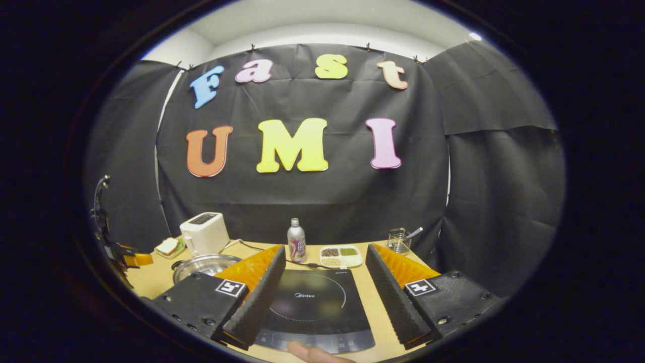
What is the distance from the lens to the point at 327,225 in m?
0.813

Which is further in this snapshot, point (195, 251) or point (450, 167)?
point (450, 167)

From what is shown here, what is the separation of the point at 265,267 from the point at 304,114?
33.03 inches

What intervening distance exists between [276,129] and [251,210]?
50.3 cm

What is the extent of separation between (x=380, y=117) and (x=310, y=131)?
15.57 inches

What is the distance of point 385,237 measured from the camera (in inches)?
32.68

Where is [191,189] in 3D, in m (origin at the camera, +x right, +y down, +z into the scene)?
(-0.776, 0.030, 0.720)

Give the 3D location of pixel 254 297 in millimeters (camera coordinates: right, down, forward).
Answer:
(-38, 70, 62)

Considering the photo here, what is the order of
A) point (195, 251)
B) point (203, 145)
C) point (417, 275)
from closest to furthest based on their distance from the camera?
1. point (417, 275)
2. point (195, 251)
3. point (203, 145)

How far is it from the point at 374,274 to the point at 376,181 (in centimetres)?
73.5

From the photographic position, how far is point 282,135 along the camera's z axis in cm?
78.5

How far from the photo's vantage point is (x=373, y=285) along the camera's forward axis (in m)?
0.387

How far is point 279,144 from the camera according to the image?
78.9cm

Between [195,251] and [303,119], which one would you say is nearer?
[195,251]

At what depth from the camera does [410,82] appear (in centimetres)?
74.9

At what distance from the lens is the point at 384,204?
814mm

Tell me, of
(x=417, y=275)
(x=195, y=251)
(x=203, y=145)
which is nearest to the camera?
(x=417, y=275)

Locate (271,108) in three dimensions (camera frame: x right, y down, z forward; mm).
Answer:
(-282, -479, 763)

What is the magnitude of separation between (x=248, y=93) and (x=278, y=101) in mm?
213

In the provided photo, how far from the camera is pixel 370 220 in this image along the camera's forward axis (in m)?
0.820

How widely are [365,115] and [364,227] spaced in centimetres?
68.4

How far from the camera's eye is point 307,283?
0.380 metres

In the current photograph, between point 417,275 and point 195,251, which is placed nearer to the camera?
point 417,275
